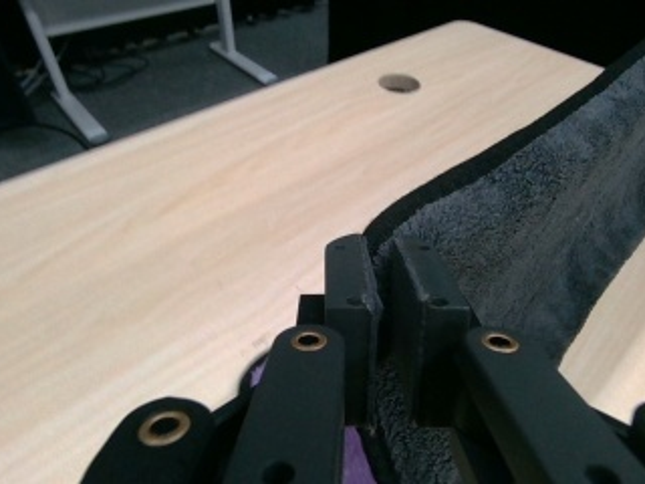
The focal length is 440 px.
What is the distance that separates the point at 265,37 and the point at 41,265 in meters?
2.382

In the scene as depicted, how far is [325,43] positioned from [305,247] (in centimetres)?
230.1

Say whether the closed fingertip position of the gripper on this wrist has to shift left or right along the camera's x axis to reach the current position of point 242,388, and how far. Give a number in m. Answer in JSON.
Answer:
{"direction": "left", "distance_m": 0.058}

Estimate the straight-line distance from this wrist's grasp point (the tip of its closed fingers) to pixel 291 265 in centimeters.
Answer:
20.1

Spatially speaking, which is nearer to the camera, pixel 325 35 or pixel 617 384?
pixel 617 384

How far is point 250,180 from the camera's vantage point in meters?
0.377

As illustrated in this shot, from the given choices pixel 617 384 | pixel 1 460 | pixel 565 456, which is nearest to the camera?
pixel 565 456

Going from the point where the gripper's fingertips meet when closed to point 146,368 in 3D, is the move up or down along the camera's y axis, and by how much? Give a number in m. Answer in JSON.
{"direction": "down", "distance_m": 0.065}

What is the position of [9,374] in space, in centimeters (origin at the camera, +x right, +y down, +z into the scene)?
(-17.6, 7.4, 25.1)

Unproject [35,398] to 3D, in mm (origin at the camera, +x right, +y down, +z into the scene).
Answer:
(-155, 85, 241)

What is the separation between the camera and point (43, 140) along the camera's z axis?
1678mm

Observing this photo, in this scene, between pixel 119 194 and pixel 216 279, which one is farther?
pixel 119 194

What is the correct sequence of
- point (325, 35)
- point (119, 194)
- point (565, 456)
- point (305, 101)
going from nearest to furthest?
point (565, 456)
point (119, 194)
point (305, 101)
point (325, 35)

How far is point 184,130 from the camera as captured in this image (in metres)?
0.432

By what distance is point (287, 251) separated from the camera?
12.58 inches

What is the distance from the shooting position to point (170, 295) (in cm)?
29.0

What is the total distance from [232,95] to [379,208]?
173.7cm

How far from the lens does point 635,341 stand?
26.7cm

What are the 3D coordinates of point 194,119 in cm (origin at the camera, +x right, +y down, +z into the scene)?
(-12.9, -12.3, 44.6)

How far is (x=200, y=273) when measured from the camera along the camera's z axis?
0.303 m

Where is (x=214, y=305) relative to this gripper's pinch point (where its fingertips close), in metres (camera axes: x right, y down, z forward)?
(-0.083, 0.033, 0.171)

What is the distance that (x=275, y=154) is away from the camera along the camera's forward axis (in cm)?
40.5

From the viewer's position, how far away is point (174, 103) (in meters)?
1.868

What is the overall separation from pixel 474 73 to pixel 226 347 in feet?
1.492

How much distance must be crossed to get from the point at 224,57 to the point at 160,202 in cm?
204.5

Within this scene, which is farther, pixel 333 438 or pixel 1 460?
pixel 1 460

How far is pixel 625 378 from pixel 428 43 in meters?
0.498
